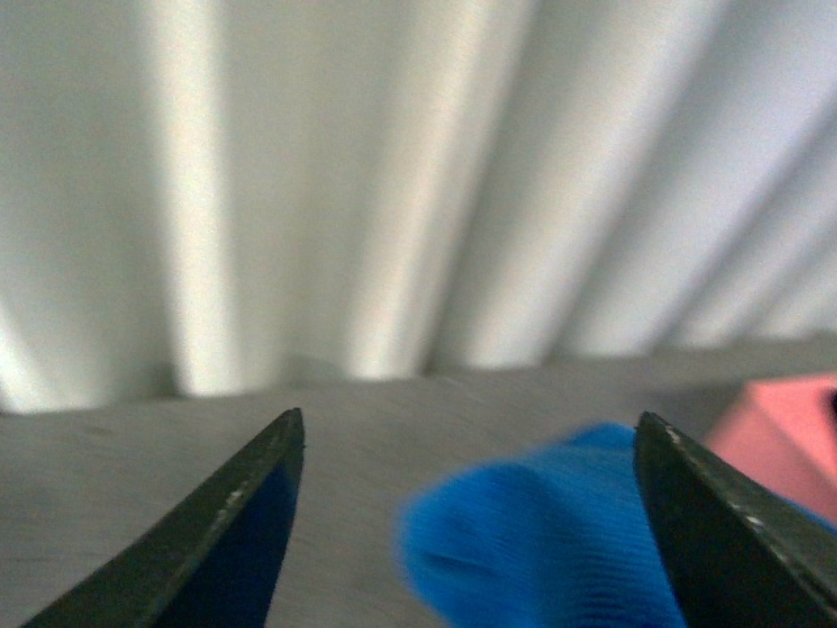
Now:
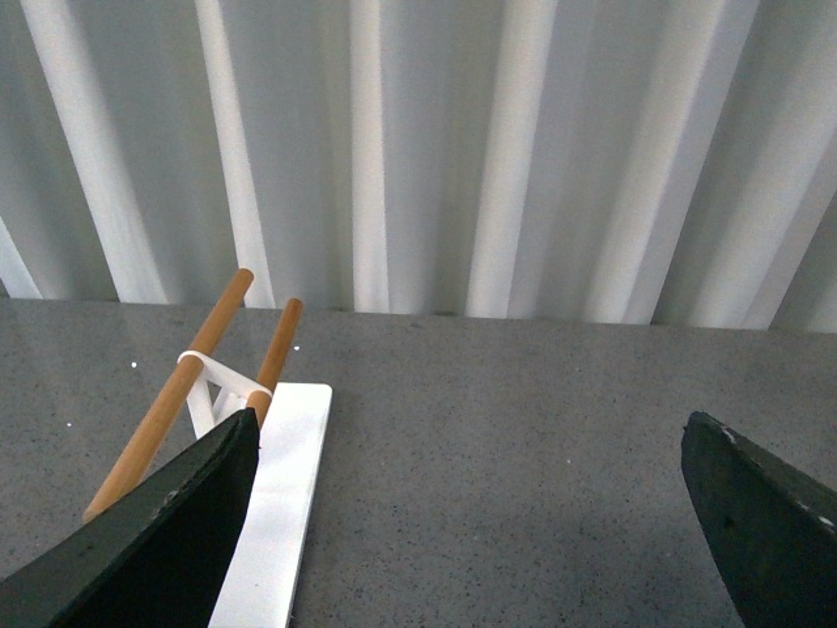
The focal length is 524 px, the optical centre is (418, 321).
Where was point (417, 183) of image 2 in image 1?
[42, 237]
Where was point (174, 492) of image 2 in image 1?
on the gripper
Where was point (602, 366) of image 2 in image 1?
[347, 457]
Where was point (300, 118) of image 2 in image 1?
out of view
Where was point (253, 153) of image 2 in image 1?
out of view
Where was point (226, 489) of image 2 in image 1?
on the gripper
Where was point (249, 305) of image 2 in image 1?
out of view
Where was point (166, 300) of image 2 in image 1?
out of view
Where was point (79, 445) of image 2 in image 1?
out of view
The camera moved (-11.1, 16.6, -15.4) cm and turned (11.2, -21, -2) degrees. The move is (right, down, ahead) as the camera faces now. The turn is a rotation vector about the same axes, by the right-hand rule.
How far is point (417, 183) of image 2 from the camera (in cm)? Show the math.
Same point in image 1: (42, 237)
Lens distortion: small
Corrected for the turn = (42, 237) rotated by (-11.2, 21, 2) degrees = (285, 338)
Shift in y = 338 - 183 = 155 px
Pixels from centre = 338 - 321 = 17 px
Depth = (focal length * move down - pixels from centre * move ahead) / shift = (524 * 16.6 - 17 * (-15.4)) / 155 = (8698.4 - (-261.8)) / 155 = 8960.2 / 155 = 57.8 cm
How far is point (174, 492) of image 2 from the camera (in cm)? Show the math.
Same point in image 1: it moves with the camera, so can't triangulate
Depth by eye: about 7.4 cm
